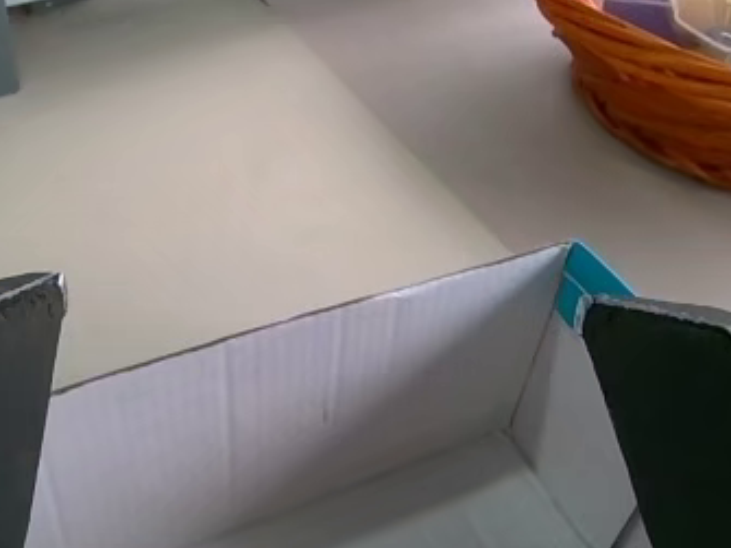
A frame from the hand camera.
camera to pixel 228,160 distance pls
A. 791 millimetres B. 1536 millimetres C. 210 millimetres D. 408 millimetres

D. 408 millimetres

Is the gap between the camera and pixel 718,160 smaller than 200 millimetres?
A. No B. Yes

A. No

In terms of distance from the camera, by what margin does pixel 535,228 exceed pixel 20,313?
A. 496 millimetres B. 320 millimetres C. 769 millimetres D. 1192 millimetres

B. 320 millimetres

